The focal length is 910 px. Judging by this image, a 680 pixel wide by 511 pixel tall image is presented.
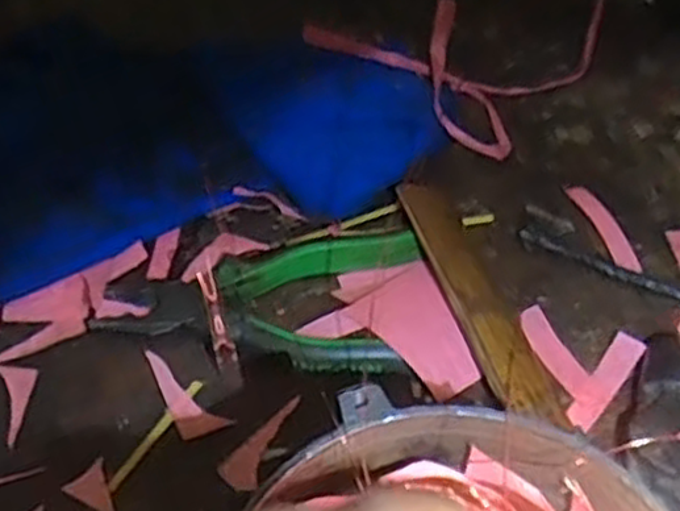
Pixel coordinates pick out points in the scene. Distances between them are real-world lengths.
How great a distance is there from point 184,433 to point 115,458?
0.120 ft

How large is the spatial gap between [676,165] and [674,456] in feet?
0.736

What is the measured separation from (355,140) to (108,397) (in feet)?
0.673

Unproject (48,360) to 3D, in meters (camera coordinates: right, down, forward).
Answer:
(-0.157, 0.056, 0.482)

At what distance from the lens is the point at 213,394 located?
1.535 ft

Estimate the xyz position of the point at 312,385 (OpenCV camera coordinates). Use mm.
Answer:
(-14, 67, 469)

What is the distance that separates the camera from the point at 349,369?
0.467m

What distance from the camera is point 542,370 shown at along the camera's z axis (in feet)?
1.556

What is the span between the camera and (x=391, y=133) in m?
0.540

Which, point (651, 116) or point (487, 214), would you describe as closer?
point (487, 214)

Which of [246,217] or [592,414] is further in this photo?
[246,217]

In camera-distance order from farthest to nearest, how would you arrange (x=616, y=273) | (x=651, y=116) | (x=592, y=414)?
(x=651, y=116)
(x=616, y=273)
(x=592, y=414)

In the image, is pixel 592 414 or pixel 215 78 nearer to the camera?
pixel 592 414

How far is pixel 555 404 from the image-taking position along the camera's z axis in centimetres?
44.7

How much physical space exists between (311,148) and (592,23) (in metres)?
0.249

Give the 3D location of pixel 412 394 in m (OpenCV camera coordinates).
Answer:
(0.037, 0.071, 0.464)

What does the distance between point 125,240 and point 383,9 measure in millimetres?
260

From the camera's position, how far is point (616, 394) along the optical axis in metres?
0.463

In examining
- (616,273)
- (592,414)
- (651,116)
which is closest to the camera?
(592,414)

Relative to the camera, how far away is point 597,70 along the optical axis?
63.1 cm

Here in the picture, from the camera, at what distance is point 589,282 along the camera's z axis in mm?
510

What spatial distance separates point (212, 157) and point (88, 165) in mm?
76

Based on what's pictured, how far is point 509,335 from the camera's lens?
0.467m
